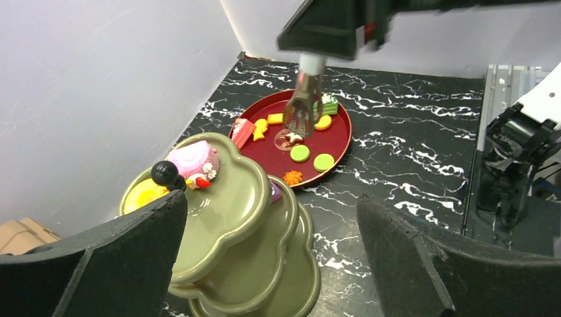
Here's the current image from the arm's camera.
if the hand moves 4 cm straight ahead, does it still fall short of the olive-green three-tier stand at x=246, y=272 yes
Estimate the left/right move needed to align the gripper with the olive-green three-tier stand at x=246, y=272. Measure in cm. left: 3.9 cm
